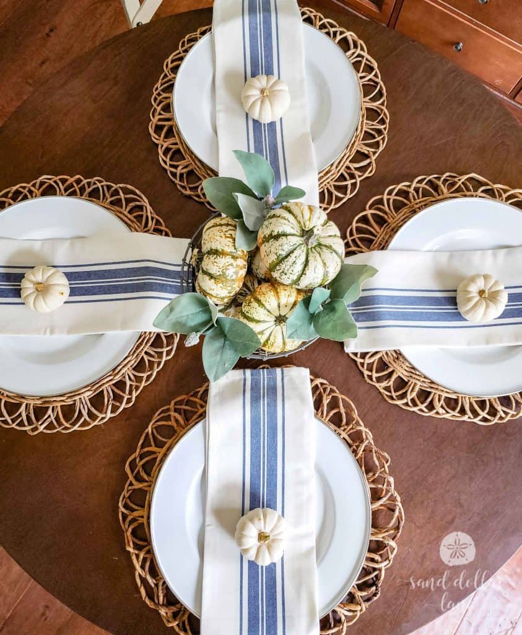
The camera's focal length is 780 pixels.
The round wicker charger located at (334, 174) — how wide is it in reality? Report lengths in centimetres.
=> Around 36.3 cm, I'd say.
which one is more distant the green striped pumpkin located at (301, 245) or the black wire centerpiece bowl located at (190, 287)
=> The farther one is the black wire centerpiece bowl.
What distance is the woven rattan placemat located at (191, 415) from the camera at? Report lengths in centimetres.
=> Estimated at 109.6 cm.
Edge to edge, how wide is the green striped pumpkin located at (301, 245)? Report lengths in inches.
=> Probably around 4.2 in.
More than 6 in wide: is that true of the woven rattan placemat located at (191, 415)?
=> yes
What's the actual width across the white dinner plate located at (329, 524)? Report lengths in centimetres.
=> I'd say 29.3 cm.
